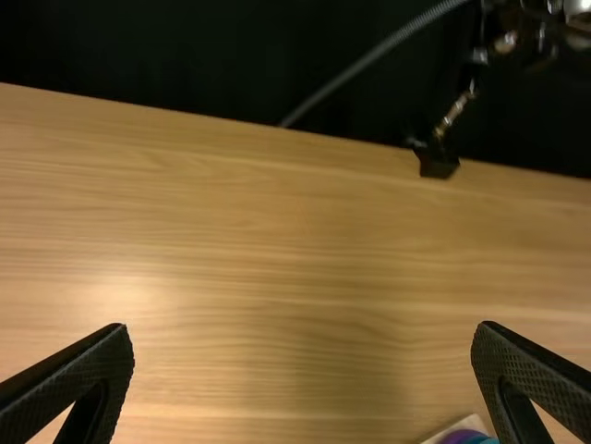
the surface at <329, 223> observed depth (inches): 17.3
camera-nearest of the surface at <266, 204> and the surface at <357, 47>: surface at <266, 204>
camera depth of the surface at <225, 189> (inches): 17.0
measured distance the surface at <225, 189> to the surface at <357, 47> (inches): 11.1
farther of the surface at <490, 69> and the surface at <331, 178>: surface at <490, 69>
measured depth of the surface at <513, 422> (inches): 2.6
